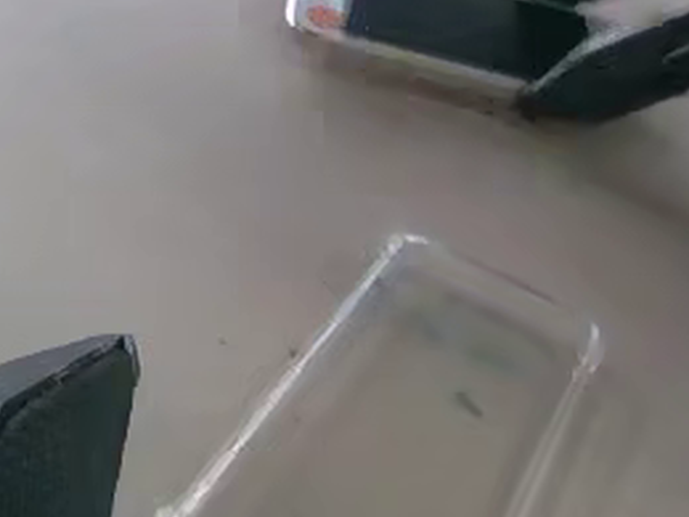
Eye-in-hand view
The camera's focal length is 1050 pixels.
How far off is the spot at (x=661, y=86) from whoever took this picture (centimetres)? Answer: about 31.9 cm
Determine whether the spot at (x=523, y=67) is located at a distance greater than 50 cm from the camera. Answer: nope
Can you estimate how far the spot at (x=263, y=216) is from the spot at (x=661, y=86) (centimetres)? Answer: about 13.6 cm
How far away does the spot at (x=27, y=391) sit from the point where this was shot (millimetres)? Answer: about 78 mm
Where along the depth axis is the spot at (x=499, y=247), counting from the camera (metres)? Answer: about 0.281 m
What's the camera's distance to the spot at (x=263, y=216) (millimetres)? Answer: about 265 mm
